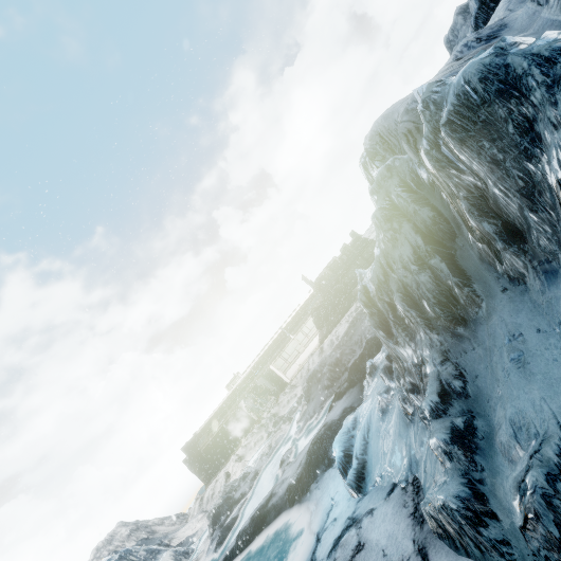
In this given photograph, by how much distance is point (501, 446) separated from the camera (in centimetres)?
413

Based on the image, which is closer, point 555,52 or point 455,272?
point 555,52

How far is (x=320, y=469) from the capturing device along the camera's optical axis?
1148 cm

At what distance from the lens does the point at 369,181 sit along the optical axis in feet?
28.9

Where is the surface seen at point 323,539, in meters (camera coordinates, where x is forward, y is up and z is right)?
(7.91, -6.13, 1.00)

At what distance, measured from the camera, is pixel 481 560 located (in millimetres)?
4298

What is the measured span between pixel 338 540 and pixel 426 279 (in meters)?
5.89

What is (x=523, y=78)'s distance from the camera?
3476mm

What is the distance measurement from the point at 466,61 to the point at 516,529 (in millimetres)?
8012

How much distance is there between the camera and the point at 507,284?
4.54 meters

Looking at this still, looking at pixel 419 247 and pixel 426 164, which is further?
pixel 419 247

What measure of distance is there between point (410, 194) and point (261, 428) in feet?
101

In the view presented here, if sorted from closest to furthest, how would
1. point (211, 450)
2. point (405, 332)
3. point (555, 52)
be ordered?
point (555, 52), point (405, 332), point (211, 450)

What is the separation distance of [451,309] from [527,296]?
1012mm

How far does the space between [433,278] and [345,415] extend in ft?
29.1

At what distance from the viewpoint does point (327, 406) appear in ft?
61.4

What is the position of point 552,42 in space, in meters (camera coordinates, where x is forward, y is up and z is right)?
(3.29, 2.14, 2.44)

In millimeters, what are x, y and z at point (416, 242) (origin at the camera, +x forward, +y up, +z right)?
(5729, 607, 2216)

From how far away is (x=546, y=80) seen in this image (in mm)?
3306

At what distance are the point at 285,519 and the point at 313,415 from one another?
7892 mm

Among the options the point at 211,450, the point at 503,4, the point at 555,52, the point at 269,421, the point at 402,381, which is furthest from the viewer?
the point at 211,450

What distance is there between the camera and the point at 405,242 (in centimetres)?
593

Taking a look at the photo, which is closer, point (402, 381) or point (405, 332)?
point (405, 332)
